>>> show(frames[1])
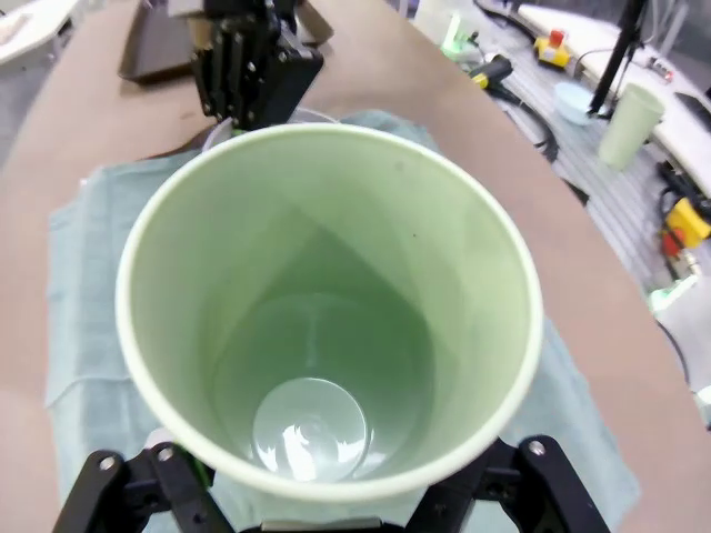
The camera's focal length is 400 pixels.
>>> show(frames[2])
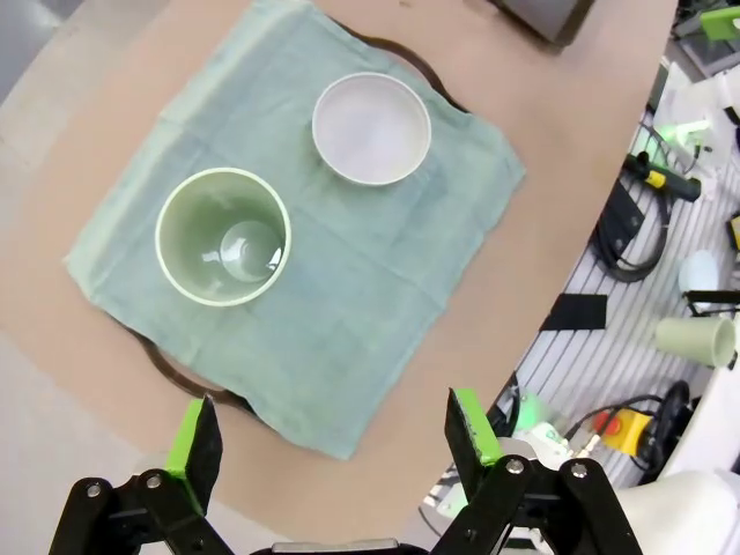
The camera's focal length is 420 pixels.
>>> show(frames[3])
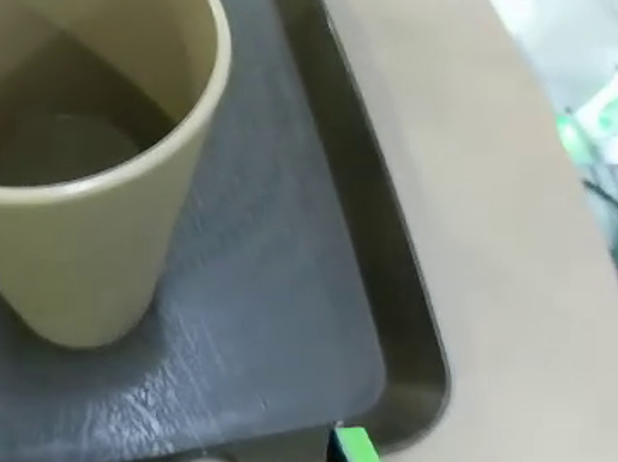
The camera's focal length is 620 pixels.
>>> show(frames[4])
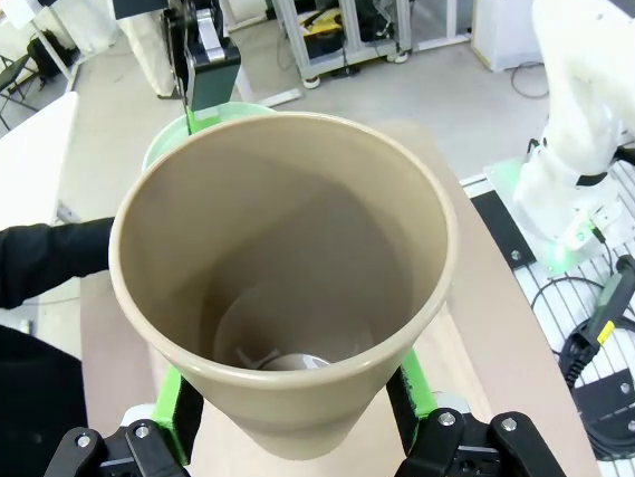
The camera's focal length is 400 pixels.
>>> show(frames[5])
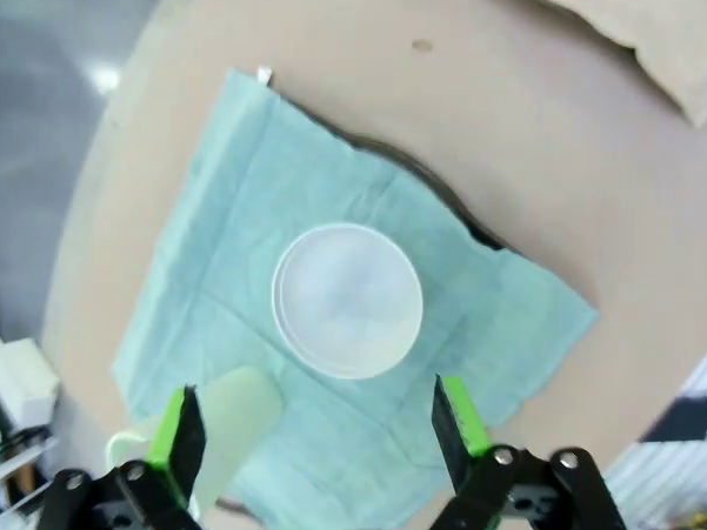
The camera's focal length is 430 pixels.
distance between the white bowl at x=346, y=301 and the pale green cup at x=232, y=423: 14 cm
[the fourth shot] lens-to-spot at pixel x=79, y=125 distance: 242 cm
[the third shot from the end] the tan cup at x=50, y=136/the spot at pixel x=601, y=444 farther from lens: the spot at pixel x=601, y=444
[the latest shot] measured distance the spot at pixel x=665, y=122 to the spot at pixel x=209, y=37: 41 cm
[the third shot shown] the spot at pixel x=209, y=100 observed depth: 13 cm
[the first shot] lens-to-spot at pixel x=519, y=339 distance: 9 cm
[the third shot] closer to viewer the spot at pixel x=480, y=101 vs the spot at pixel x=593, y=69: the spot at pixel x=480, y=101
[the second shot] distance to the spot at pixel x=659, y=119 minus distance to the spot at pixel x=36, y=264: 30 cm
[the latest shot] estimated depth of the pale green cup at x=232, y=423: 31 cm
